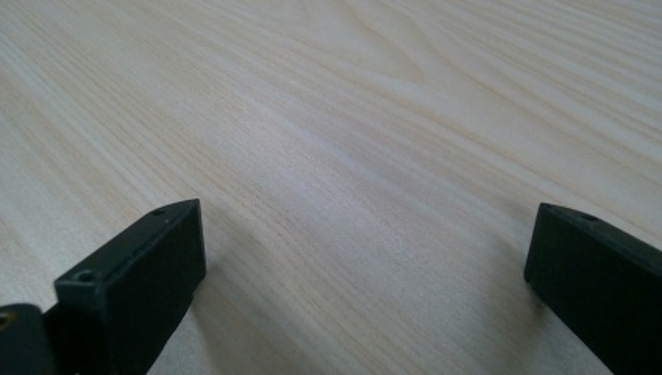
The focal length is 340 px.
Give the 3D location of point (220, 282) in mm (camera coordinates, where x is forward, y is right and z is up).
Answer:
(97, -31, -27)

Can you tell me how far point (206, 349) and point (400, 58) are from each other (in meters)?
0.12

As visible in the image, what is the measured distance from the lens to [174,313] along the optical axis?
6.7 centimetres

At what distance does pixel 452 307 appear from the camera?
0.09m

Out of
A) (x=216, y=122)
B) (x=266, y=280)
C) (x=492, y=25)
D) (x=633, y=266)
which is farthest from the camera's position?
(x=492, y=25)

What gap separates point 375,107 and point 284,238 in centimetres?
5.9

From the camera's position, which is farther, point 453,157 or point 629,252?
point 453,157

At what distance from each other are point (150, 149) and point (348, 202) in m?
0.07

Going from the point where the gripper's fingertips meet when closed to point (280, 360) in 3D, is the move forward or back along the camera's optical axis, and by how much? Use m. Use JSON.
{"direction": "back", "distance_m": 0.025}

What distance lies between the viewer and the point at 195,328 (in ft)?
0.30

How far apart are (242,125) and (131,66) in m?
0.06

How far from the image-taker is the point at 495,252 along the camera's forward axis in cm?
10.1

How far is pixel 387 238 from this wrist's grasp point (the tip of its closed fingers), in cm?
1.6

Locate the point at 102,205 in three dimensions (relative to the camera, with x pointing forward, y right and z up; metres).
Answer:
(0.108, -0.073, -0.006)

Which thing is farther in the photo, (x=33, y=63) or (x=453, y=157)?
(x=33, y=63)

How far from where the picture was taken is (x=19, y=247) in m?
0.10

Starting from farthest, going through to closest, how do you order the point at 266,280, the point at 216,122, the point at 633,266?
the point at 216,122
the point at 266,280
the point at 633,266

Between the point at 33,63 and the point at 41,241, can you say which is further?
the point at 33,63

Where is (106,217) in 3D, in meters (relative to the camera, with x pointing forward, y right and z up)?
(0.106, -0.070, -0.010)

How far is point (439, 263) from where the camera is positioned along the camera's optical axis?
0.325 feet

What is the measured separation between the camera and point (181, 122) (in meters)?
0.12

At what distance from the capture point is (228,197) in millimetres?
109

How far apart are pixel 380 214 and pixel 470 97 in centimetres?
6.1

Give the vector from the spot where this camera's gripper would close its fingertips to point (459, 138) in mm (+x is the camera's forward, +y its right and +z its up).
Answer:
(7, 37, 24)

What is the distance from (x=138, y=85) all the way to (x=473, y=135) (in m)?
0.13

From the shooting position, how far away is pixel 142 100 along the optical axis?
0.13 meters

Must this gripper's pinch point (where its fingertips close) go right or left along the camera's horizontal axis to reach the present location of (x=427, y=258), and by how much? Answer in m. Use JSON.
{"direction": "right", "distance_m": 0.020}
